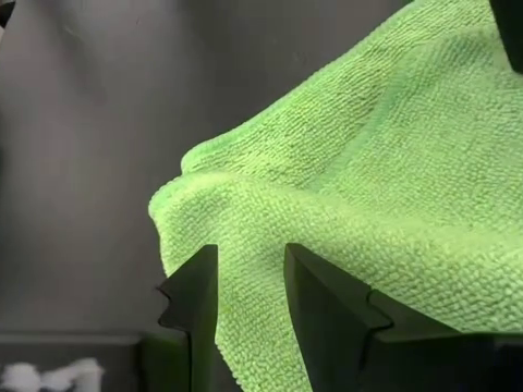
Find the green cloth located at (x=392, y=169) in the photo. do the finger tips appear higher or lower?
lower
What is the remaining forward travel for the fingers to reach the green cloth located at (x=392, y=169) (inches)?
0.9 in
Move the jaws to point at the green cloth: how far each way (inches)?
right 2.0 in, up 0.9 in
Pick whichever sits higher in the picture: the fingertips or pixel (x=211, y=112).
pixel (x=211, y=112)
